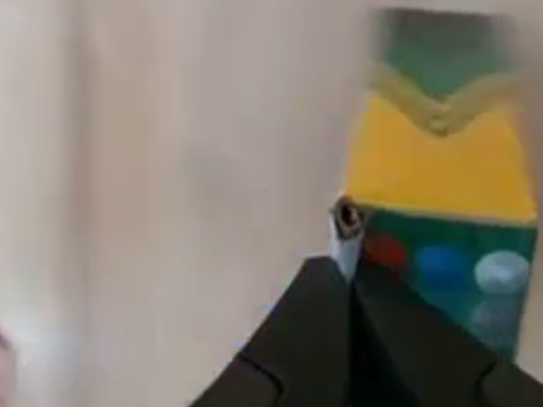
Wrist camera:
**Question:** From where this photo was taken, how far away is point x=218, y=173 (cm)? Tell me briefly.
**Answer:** In this image, the depth of point x=218, y=173 is roughly 26 centimeters.

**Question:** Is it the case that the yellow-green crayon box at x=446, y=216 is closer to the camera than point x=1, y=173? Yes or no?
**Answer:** yes

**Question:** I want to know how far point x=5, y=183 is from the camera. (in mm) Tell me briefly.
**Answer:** Point x=5, y=183 is at a depth of 322 millimeters.

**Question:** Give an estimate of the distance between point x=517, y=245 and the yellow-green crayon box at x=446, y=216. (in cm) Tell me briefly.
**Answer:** Between point x=517, y=245 and the yellow-green crayon box at x=446, y=216, the distance is 1 centimeter.

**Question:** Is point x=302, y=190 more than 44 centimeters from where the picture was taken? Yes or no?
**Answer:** no

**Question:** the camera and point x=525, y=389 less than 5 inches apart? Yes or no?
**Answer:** yes

